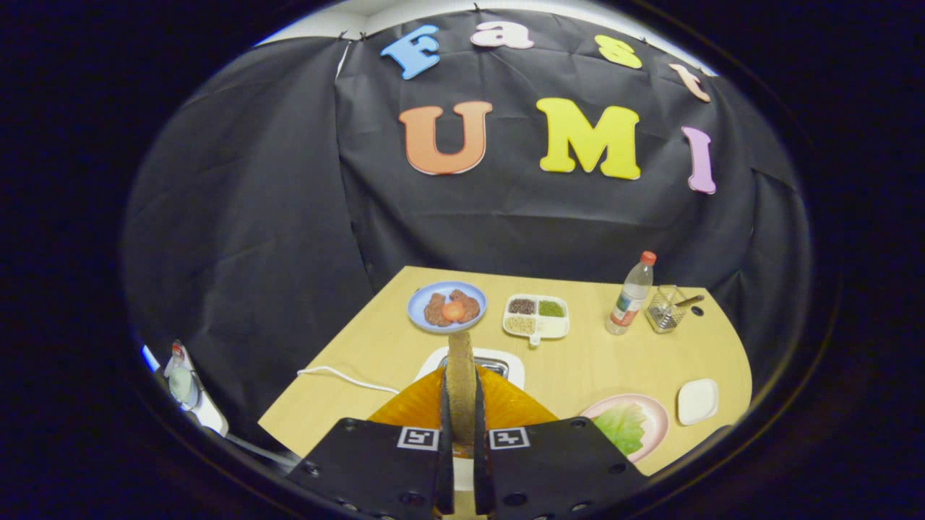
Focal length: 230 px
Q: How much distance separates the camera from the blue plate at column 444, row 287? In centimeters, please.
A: ~66.4 centimeters
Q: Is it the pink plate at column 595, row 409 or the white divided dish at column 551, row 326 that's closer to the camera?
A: the pink plate
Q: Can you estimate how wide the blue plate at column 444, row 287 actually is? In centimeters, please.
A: ~20.1 centimeters
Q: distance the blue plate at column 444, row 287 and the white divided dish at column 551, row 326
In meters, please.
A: ~0.319 meters
